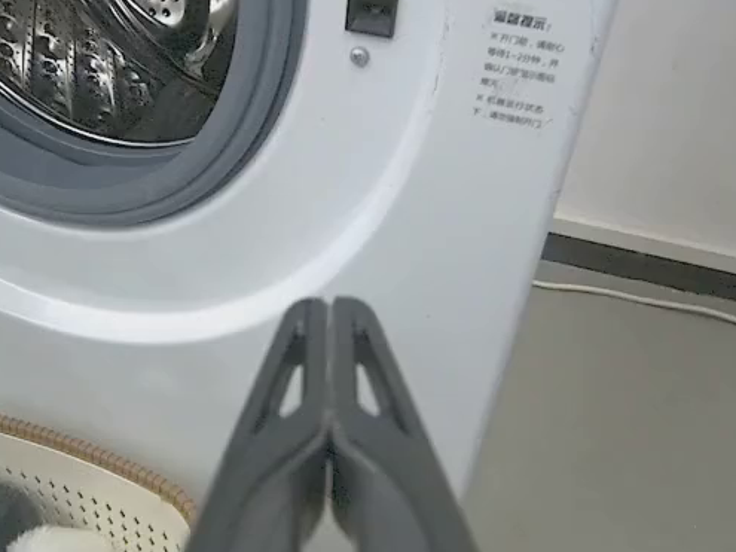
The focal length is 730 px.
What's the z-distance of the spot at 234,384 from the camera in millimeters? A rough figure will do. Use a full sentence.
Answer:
The estimated depth of the spot at 234,384 from the camera is 520 mm.
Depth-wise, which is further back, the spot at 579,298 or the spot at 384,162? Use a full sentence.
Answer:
Of the spot at 579,298 and the spot at 384,162, the one sitting further away is the spot at 579,298.
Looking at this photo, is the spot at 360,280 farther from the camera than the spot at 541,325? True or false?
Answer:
false
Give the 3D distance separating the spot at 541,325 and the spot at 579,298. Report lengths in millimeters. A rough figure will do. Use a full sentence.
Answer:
The distance separating the spot at 541,325 and the spot at 579,298 is roughly 79 mm.
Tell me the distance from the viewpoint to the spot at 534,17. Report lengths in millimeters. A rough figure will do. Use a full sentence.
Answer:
The distance between the lens and the spot at 534,17 is 342 mm.
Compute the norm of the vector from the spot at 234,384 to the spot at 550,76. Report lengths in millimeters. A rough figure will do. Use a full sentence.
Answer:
The distance separating the spot at 234,384 and the spot at 550,76 is roughly 299 mm.
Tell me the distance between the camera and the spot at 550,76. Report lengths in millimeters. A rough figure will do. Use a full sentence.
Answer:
From the look of it, the spot at 550,76 is 354 mm from the camera.
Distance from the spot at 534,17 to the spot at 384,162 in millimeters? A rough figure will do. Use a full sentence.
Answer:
From the spot at 384,162 to the spot at 534,17 it is 112 mm.
